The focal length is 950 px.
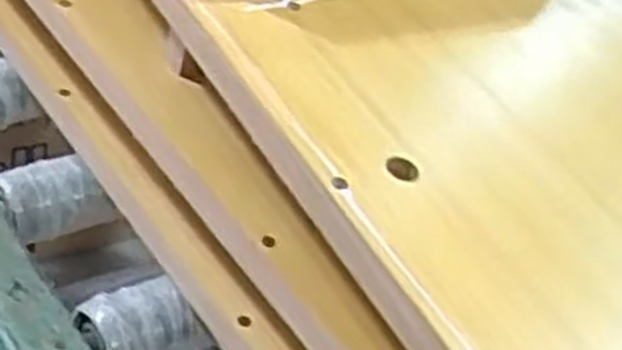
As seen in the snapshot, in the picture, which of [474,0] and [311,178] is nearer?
[311,178]

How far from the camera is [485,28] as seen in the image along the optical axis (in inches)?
26.67

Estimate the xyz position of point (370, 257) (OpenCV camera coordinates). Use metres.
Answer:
(0.031, 0.043, 0.509)

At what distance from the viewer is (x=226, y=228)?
60.7cm

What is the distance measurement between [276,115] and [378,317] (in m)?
0.126

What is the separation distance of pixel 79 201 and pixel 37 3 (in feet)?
0.522

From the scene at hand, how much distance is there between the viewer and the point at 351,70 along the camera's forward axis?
24.00 inches

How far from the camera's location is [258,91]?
21.73 inches

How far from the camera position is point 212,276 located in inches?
25.14

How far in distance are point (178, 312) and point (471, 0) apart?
0.996 feet

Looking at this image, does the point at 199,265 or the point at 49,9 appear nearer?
the point at 199,265

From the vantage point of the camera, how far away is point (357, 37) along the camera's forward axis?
636 millimetres

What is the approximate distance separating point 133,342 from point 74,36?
0.235 m

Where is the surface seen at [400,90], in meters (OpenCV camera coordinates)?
(0.055, -0.052, 0.605)

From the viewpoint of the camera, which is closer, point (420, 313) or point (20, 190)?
point (420, 313)

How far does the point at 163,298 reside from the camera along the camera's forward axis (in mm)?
667

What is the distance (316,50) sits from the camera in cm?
61.3

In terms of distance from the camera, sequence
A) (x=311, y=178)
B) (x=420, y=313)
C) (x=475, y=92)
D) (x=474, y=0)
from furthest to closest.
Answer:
(x=474, y=0), (x=475, y=92), (x=311, y=178), (x=420, y=313)

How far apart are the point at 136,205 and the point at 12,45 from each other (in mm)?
222

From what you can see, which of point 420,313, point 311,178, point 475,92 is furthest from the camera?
point 475,92

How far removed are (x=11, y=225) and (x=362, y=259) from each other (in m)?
0.311

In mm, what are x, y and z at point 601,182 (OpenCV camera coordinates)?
(207, 6, 721)

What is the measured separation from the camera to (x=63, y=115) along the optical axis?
788mm
